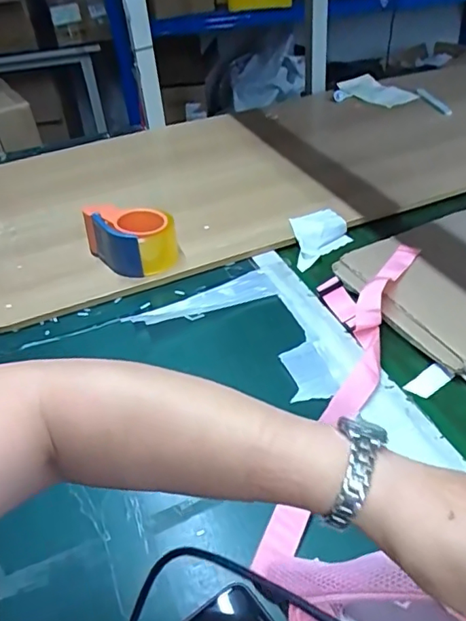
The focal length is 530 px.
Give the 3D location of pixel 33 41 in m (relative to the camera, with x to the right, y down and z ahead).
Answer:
(-0.928, -1.253, 2.516)

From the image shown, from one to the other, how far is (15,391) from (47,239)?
2.251ft

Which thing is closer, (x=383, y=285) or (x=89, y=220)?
(x=383, y=285)

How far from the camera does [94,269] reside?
0.864 meters

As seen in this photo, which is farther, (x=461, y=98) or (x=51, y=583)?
(x=461, y=98)

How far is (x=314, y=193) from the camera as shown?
37.83 inches

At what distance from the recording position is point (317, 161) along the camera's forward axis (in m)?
1.083

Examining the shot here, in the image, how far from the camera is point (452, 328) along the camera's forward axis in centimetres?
65.2

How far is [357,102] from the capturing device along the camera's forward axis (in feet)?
4.372

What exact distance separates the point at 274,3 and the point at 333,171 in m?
1.530

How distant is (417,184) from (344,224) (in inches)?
8.80

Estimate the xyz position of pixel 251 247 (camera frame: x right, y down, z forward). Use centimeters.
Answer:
(3.0, -10.1, 85.4)

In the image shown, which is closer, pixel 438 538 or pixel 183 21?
pixel 438 538

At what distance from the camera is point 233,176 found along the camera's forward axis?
41.70 inches

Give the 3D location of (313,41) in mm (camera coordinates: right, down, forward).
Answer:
(202, -678, 1345)

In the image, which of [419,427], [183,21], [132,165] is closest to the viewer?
[419,427]

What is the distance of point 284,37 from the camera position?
8.208 ft

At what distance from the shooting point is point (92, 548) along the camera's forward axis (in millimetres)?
486

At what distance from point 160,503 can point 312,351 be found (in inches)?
10.17

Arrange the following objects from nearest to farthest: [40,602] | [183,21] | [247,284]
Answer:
[40,602]
[247,284]
[183,21]

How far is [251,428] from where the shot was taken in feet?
0.979

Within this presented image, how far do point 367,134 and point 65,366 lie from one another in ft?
3.371

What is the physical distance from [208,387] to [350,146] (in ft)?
3.219
